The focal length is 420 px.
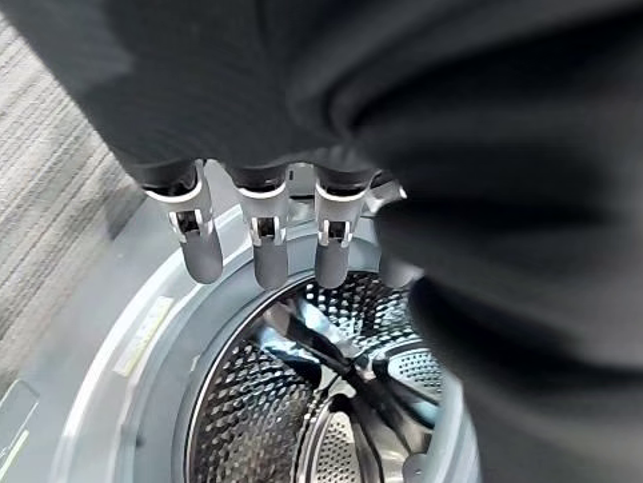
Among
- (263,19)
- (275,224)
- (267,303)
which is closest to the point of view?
(263,19)

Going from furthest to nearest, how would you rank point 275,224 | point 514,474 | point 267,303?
point 267,303, point 275,224, point 514,474

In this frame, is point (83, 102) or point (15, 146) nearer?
point (83, 102)

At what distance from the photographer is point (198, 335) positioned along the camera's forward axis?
0.456m

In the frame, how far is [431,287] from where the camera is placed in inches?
3.33

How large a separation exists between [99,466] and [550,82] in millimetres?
509

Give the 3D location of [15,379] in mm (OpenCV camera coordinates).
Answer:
(-395, 179, 551)

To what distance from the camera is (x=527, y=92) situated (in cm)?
5.0

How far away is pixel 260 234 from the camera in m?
0.169

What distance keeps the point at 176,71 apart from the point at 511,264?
64 mm

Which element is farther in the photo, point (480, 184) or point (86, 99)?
point (86, 99)

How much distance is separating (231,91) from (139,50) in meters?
0.016

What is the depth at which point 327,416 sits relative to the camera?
0.715m

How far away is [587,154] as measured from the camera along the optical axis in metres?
0.050

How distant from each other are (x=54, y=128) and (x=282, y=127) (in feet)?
1.914

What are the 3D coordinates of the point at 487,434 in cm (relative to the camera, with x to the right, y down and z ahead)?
(3.5, 4.0, 8.5)

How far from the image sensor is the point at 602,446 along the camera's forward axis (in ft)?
0.211

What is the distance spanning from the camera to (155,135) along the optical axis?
9.2cm

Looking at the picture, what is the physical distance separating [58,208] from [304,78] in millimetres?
603

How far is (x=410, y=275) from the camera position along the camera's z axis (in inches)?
5.33

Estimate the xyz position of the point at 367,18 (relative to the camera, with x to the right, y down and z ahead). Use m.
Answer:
(0.006, -0.028, 0.054)

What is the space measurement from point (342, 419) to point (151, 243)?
43.1 cm

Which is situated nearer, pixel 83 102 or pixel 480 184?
pixel 480 184
